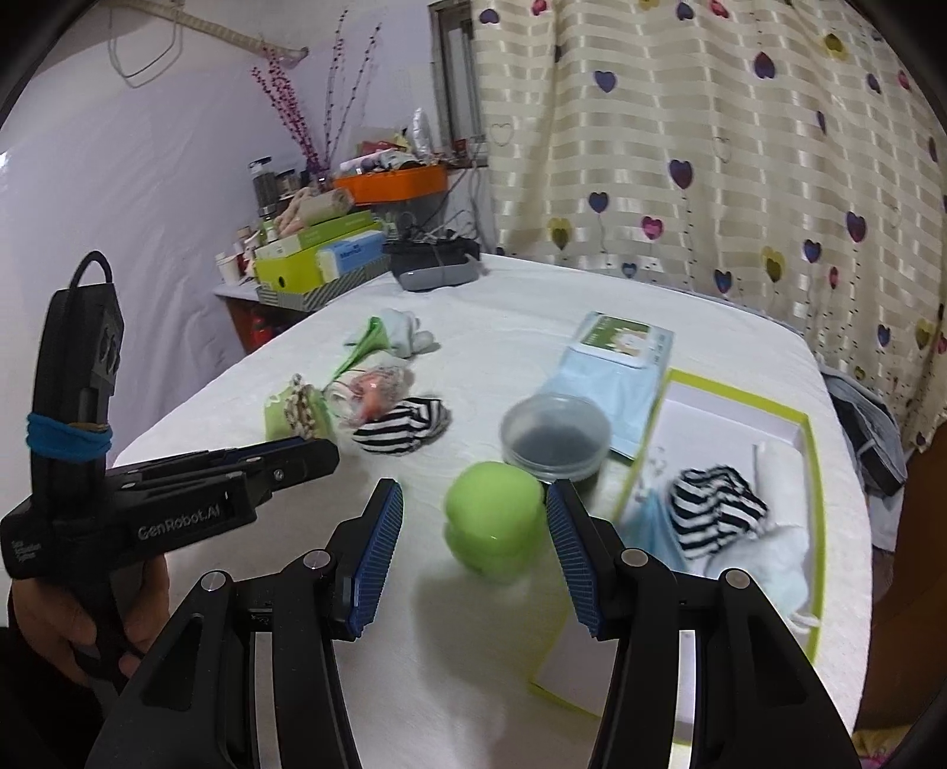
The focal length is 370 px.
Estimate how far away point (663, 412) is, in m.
0.297
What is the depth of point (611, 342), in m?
0.274
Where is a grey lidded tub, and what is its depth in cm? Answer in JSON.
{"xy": [556, 435], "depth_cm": 21.5}
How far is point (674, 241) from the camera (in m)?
0.628
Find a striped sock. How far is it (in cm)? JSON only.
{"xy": [712, 511], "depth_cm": 17.0}
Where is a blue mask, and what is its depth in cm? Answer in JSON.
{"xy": [654, 533], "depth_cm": 17.7}
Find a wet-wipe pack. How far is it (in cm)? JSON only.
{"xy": [621, 361], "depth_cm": 25.3}
